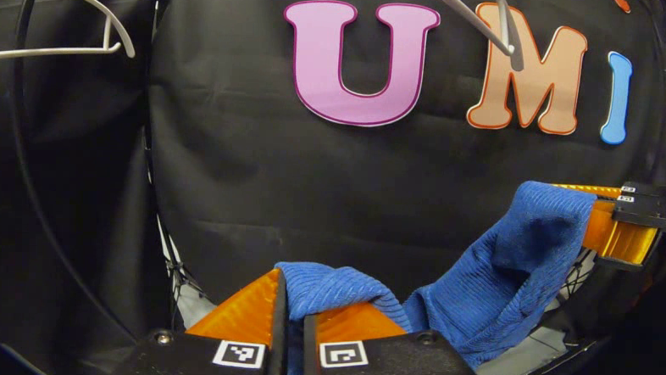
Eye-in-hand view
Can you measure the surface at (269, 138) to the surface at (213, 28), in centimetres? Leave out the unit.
31.9
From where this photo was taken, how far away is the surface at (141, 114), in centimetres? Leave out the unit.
50.4
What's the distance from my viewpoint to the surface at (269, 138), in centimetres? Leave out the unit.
52.4
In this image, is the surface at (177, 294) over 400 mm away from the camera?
yes
